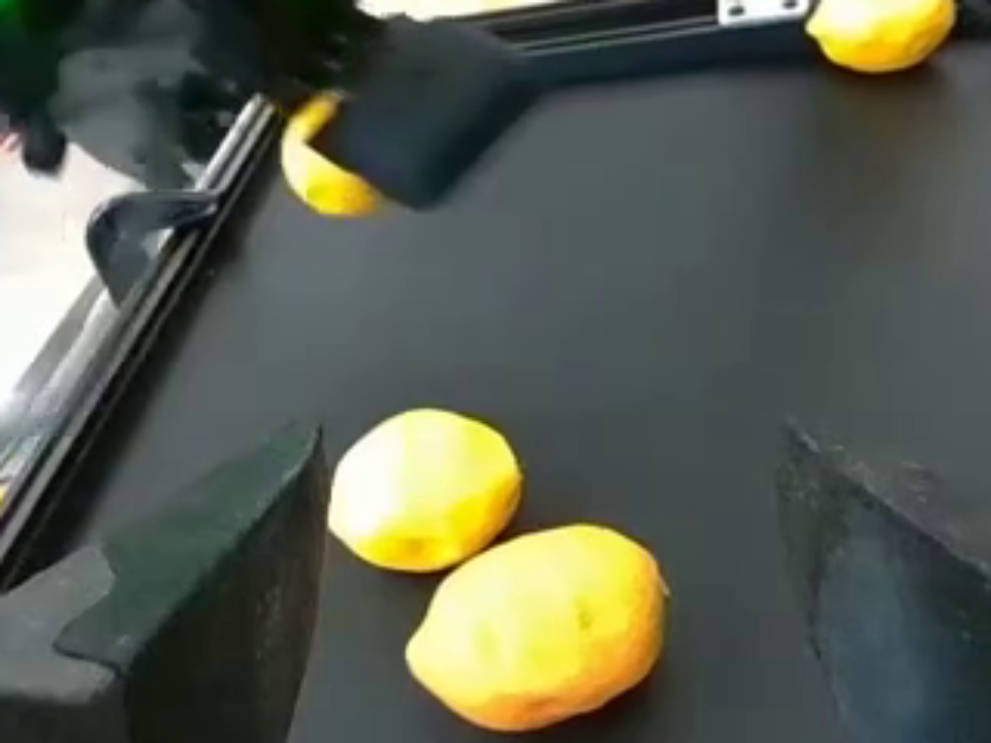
Straight-line range from the fingertips to the yellow fruit at (534,645): 8 inches.
